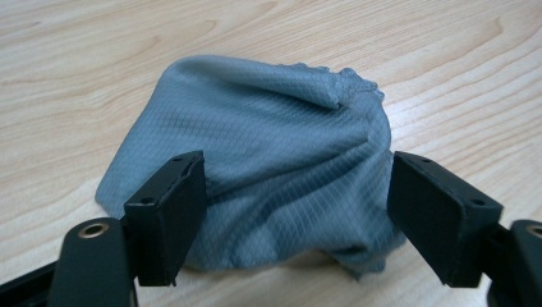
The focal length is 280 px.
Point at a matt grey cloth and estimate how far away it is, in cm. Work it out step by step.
Pixel: (286, 124)
Edge pixels: (247, 267), (256, 62)
Apparent span = sqrt((256 - 247)^2 + (267 - 62)^2) = 205 px
Actual span: about 8.8 cm
Depth = focal length * actual span / apparent span = 280 * 8.8 / 205 = 12.0 cm
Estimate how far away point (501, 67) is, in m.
0.18
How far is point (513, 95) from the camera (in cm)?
16.4
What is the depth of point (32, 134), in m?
0.15
